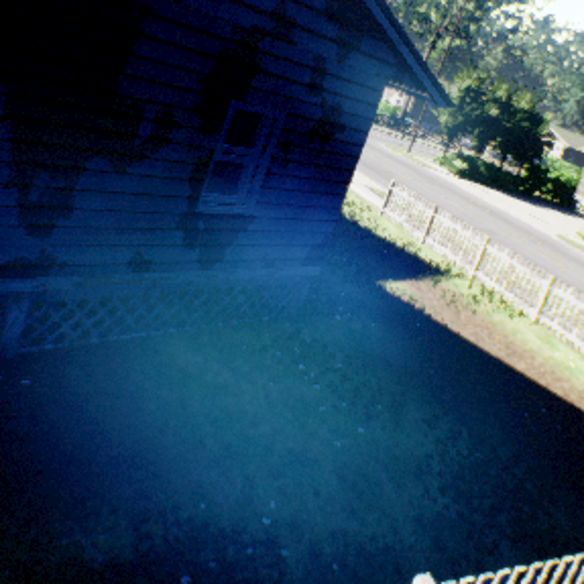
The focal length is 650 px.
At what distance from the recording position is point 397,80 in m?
10.5

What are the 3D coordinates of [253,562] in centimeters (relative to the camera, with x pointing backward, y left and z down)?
(-648, 29, 235)

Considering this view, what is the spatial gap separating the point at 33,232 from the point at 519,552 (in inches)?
256

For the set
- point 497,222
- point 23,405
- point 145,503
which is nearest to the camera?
point 145,503

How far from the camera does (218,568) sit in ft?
20.1

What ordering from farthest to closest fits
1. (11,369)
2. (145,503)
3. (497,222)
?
(497,222) → (11,369) → (145,503)

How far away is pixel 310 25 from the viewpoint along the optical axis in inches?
338

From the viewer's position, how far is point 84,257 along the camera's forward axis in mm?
8096

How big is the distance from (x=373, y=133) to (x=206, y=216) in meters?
43.7

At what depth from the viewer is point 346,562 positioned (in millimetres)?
6817

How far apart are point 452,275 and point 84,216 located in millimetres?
12039

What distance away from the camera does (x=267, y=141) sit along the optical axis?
9.29 metres

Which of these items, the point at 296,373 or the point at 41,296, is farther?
the point at 296,373

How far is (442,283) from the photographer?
16.8 m

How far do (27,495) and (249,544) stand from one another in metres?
2.00

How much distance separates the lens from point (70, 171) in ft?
24.2

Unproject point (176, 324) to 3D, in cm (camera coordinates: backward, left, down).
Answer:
(-991, 162, 38)

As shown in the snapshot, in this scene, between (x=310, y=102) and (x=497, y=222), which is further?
(x=497, y=222)

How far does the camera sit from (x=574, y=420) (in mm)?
11584

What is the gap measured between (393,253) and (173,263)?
998 centimetres

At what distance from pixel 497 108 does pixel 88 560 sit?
42.4m

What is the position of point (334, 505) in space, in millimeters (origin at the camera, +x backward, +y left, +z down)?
(-7525, -511, 2219)

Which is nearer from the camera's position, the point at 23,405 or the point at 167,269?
the point at 23,405
